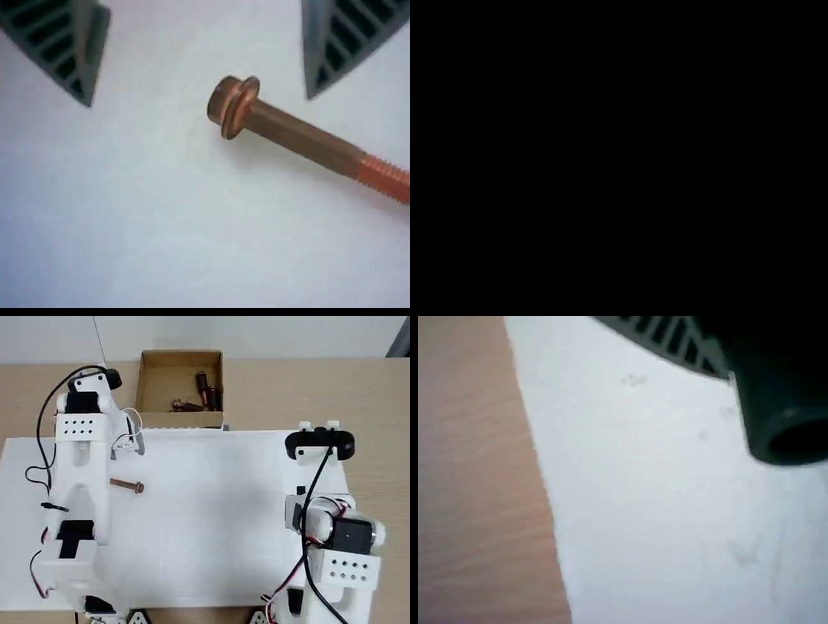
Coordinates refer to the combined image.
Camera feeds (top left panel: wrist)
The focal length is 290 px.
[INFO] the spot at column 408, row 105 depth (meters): 0.21
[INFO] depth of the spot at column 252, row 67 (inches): 8
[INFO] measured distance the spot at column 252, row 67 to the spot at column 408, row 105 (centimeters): 12
